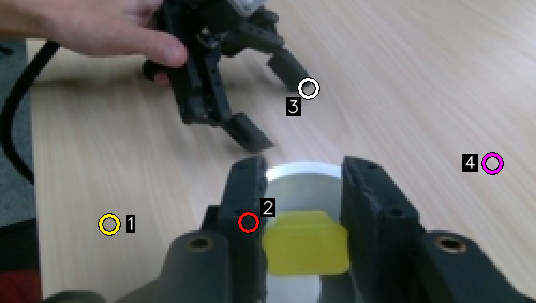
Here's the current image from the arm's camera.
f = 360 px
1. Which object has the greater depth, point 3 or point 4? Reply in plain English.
For point 3 versus point 4, the deeper object is point 3.
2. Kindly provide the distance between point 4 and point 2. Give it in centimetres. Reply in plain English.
From point 4 to point 2 it is 29.6 centimetres.
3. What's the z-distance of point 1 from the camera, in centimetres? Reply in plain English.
The depth at point 1 is 26.4 centimetres.
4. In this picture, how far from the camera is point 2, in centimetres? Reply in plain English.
The camera is separated from point 2 by 7.4 centimetres.
